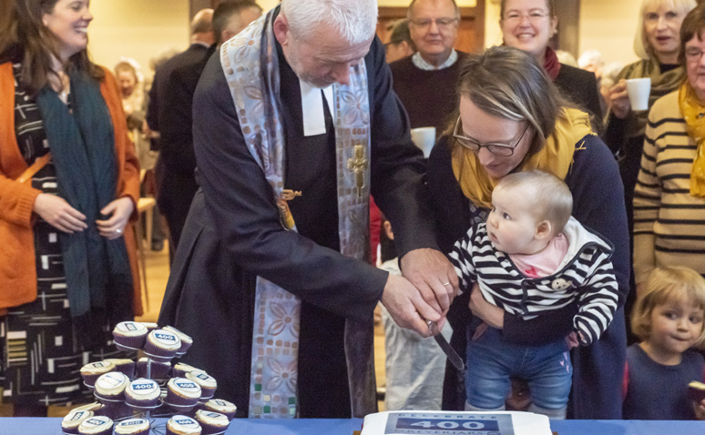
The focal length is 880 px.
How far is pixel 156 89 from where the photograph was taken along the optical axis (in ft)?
15.3

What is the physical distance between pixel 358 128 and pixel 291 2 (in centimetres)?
39

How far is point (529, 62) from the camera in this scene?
5.81ft

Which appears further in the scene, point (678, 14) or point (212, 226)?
point (678, 14)

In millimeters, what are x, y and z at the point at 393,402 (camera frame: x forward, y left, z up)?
(3110, -146, -654)

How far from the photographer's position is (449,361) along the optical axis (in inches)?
81.7

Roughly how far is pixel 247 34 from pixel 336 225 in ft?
1.63

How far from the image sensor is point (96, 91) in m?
3.14

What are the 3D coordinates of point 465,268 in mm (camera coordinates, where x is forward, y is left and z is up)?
(1901, -246, -111)

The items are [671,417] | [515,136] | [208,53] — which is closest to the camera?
[515,136]

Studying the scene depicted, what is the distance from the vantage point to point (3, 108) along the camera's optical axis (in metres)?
2.94

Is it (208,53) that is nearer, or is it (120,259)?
(120,259)

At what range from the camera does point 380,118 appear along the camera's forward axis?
2.09 metres

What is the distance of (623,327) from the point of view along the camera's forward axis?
192 centimetres

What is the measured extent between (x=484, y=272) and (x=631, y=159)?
5.79 ft

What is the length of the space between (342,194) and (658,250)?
4.97 ft

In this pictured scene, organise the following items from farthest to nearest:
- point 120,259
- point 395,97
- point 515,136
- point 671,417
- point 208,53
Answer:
point 208,53 > point 120,259 > point 671,417 > point 395,97 > point 515,136

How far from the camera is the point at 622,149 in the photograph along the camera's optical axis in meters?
3.38

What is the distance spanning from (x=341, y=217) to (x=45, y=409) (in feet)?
6.34

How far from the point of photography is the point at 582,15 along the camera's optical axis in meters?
10.9

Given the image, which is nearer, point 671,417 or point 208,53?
point 671,417

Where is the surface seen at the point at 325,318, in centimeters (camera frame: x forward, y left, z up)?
(213, 7, -24)

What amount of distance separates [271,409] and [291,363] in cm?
11
